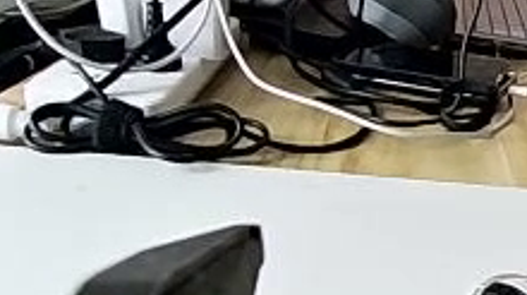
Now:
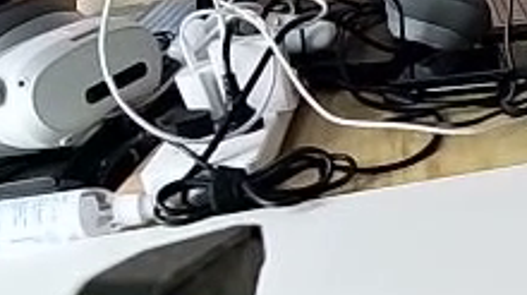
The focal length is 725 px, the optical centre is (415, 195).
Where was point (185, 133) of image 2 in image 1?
[89, 53]
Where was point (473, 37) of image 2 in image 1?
[432, 37]
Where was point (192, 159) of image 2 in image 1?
[87, 84]
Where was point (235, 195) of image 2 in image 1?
[122, 135]
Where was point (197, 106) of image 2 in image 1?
[112, 28]
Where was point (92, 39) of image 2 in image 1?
out of view
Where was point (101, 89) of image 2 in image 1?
out of view
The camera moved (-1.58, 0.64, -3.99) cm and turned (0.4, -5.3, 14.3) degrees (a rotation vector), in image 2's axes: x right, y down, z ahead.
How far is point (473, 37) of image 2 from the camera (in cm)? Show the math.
Match in image 1: (432, 37)
Lens distortion: small
Corrected for the turn = (432, 37) rotated by (-0.4, 5.3, -14.3) degrees = (459, 34)
Disparity in x = 459 - 473 = -14 px
Pixels from centre = 459 - 415 = 44 px
Depth = (focal length · move right - pixels from centre · move ahead) / disparity = (725 · (-1.58) - 44 · (-3.99)) / (-14) = (-1145.5 - (-175.56)) / (-14) = -969.94 / (-14) = 69.3 cm
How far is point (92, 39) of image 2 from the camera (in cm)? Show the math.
Match in image 1: out of view, so can't triangulate
Estimated depth ≈ 57.3 cm
